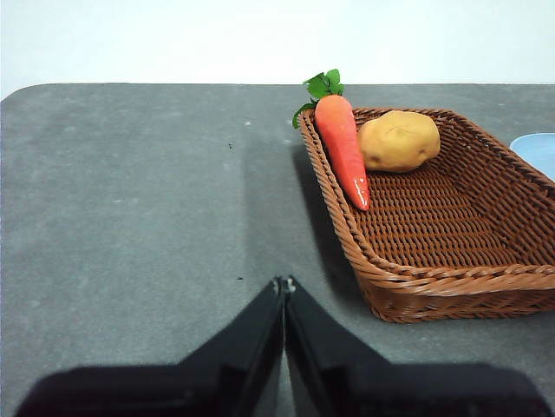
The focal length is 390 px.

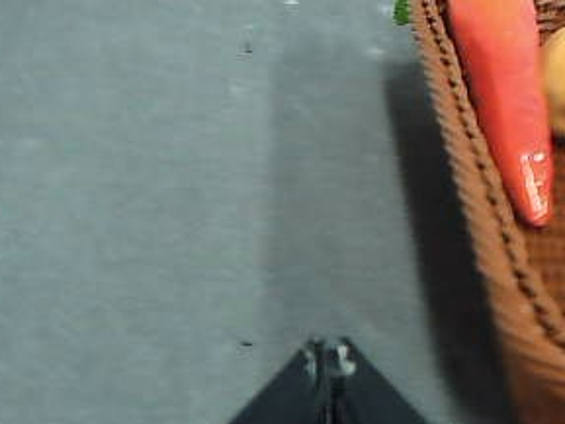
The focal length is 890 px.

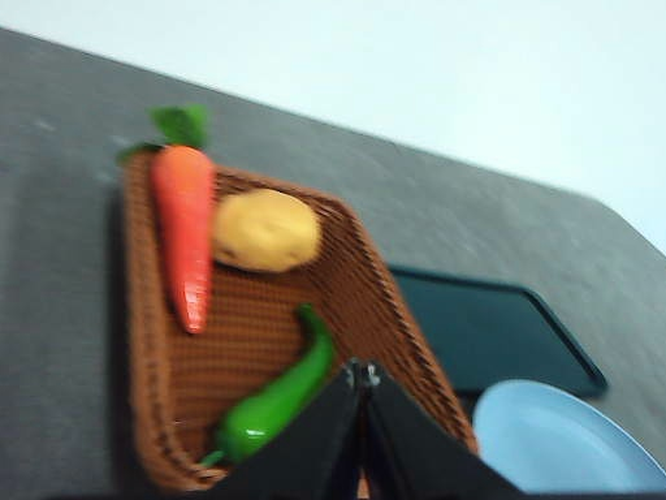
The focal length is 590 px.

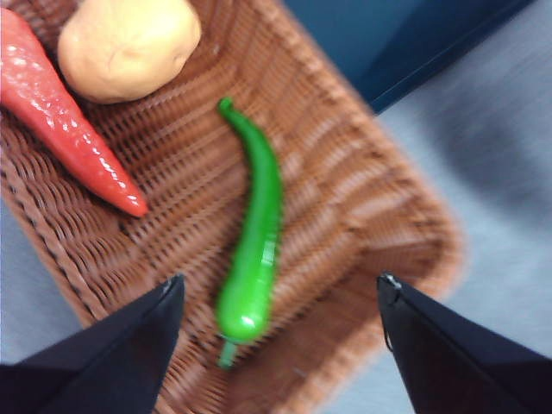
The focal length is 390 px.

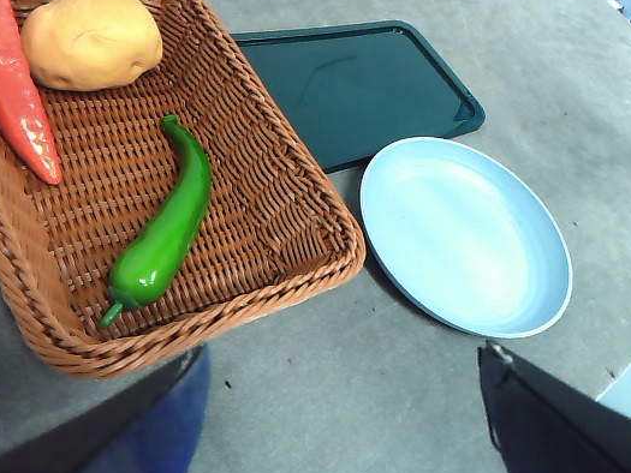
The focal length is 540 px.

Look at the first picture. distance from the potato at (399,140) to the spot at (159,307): 27.7 centimeters
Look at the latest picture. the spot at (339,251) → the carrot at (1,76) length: 22.7 centimeters
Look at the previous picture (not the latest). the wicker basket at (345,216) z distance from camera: 27.5 centimeters
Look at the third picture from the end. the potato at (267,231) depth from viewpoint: 44.1 centimeters
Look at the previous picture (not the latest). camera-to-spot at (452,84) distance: 31.6 centimeters
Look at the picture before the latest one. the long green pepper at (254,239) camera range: 24.1 centimeters
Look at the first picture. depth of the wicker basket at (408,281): 21.8 centimeters
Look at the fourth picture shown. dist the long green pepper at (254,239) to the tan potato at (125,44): 14.0 centimeters
